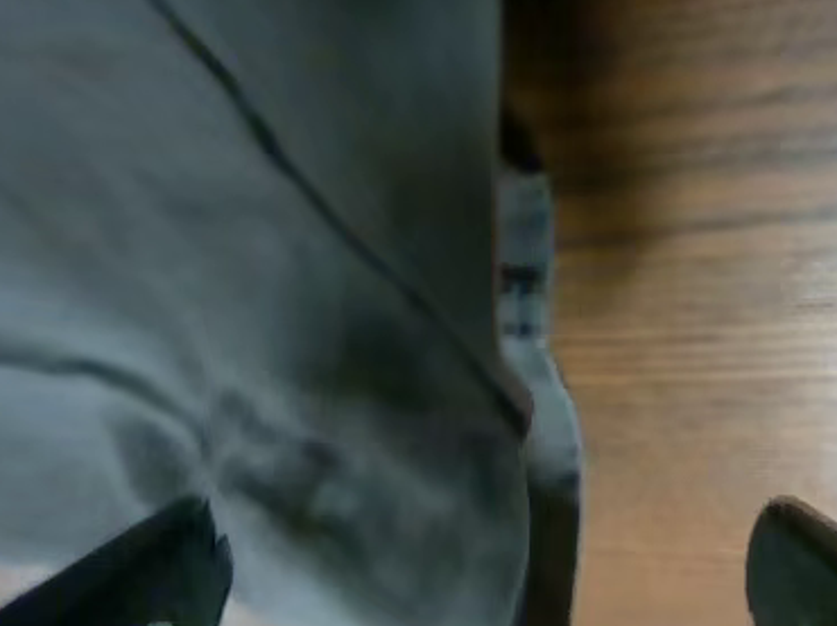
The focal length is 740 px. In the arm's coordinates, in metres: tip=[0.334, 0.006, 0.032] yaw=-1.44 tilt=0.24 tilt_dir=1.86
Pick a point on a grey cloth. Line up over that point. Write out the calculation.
Grey cloth: at (132, 71)
Going straight down, the gripper lands at: (540, 360)
Gap right in the picture ≈ -0.070 m
Gap up in the picture ≈ 0.049 m
Picture right, in the arm's axes = (cos(yaw), sin(yaw)) = (cos(-1.44), sin(-1.44)) = (0.130, -0.991)
Picture up, in the arm's axes = (-sin(yaw), cos(yaw)) = (0.991, 0.130)
Move = gap right · picture right + gap up · picture up = -0.070 · (0.130, -0.991) + 0.049 · (0.991, 0.130) = (0.039, 0.076) m
New position = tip + move = (0.334, 0.006) + (0.039, 0.076) = (0.373, 0.082) m
Distance to move = √(0.039² + 0.076²) = 0.085 m
Lined up already (within 0.02 m)? 0.085 ≥ 0.02, so no
